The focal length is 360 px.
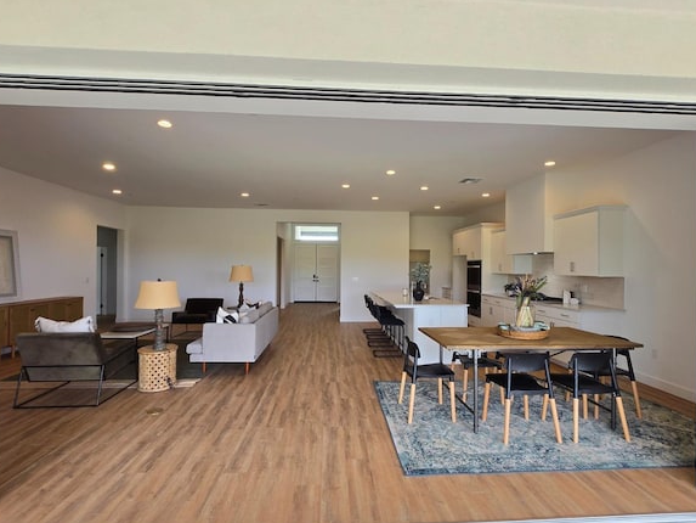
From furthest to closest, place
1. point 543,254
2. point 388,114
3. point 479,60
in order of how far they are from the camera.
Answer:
1. point 543,254
2. point 388,114
3. point 479,60

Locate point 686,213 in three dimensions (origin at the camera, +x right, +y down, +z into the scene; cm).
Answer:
(365, -51, 384)

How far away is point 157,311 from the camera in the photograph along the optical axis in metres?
4.23

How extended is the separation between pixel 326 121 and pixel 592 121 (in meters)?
2.20

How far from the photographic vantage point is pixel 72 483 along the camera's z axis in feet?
7.56

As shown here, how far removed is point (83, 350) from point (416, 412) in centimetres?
339

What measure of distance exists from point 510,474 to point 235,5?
314cm

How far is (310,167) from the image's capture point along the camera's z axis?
17.2 feet

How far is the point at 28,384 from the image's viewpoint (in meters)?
4.28

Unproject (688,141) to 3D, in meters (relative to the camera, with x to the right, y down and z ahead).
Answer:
(3.63, -1.27, 3.83)

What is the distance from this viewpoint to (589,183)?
17.2ft

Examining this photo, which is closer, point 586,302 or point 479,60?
point 479,60

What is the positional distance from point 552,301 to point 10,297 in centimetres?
861

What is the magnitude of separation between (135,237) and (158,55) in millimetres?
8655

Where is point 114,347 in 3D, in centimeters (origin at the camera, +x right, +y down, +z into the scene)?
(-275, 101, 425)

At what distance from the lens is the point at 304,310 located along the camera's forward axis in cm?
1118

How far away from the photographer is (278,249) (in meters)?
10.7

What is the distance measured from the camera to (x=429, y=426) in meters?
3.11

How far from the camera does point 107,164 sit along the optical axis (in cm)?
529

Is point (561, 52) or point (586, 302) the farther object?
point (586, 302)

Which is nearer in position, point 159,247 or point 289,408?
point 289,408

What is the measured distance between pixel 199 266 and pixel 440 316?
6544 millimetres

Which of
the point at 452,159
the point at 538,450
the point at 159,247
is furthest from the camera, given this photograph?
the point at 159,247
